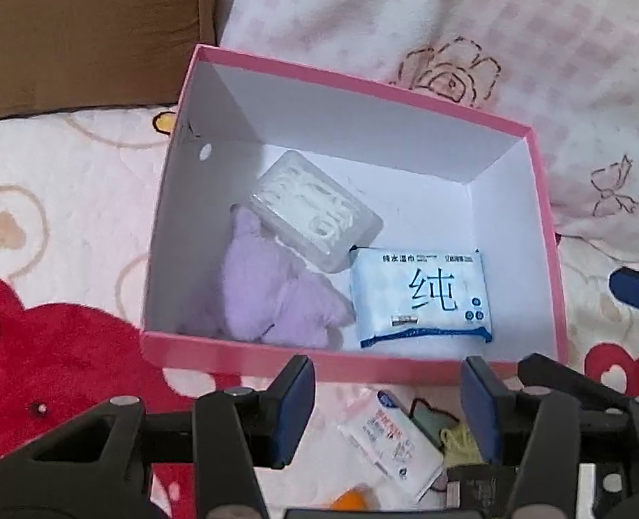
how about the point at (411, 230), is it farther than 40 inches from the camera
[1] No
[2] Yes
[1]
What's the camera's distance to the point at (371, 441)?
[1] 6.8 inches
[2] 14.7 inches
[3] 31.4 inches
[2]
The point at (13, 271) or the point at (201, 205): which one is farther away from the camera?
[1] the point at (201, 205)
[2] the point at (13, 271)
[1]
Using depth, how far is the point at (33, 101) from the point at (13, 271)?
[1] 1.2 inches
[2] 5.5 inches
[3] 2.5 inches
[4] 0.5 inches
[2]
What's the camera depth reading for the point at (174, 292)?
[1] 21.8 inches
[2] 14.7 inches
[3] 32.3 inches
[2]
